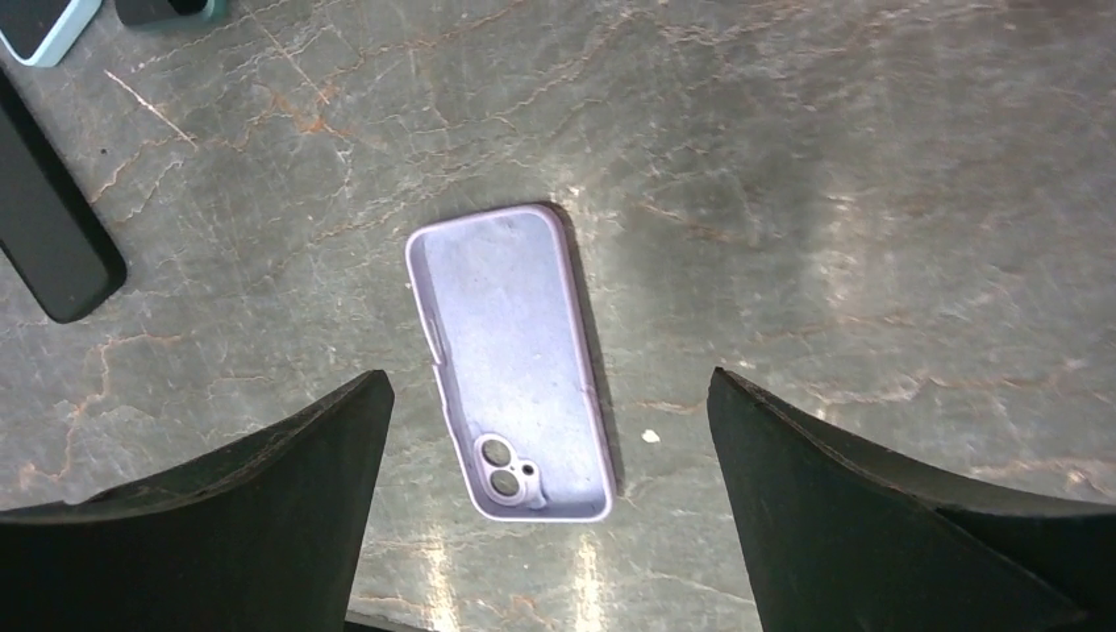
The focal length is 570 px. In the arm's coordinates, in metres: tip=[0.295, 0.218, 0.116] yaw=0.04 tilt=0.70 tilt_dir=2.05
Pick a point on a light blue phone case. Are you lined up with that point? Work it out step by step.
Light blue phone case: at (67, 26)
Spot straight below the gripper: (631, 298)
Gap right in the image ≈ -0.294 m
Gap up in the image ≈ 0.128 m
Image right, in the arm's axes = (cos(yaw), sin(yaw)) = (cos(0.04), sin(0.04)) = (0.999, 0.040)
Image up, in the arm's axes = (-sin(yaw), cos(yaw)) = (-0.040, 0.999)
Move = gap right * image right + gap up * image up = -0.294 * (0.999, 0.040) + 0.128 * (-0.040, 0.999) = (-0.299, 0.116) m
Target = tip + move = (0.295, 0.218) + (-0.299, 0.116) = (-0.004, 0.334) m
Distance to move = sqrt((-0.299)^2 + 0.116^2) = 0.321 m
Lined up (within 0.02 m)? 0.321 >= 0.02, so no
